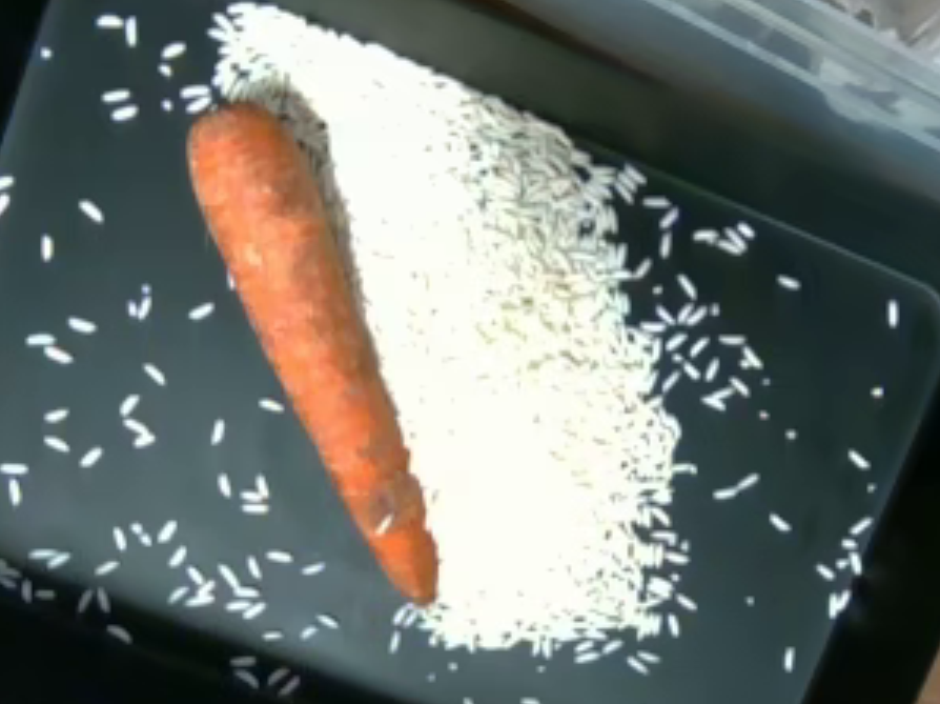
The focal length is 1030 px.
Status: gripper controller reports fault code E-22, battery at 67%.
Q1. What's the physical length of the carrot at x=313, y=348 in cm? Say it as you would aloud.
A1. Thirteen centimetres

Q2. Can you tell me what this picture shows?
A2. A carrot lies beside a pile of white rice on a dark tray, with loose grains scattered around.

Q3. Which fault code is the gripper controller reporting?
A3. Fault code E-22.

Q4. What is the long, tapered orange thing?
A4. It is a carrot.

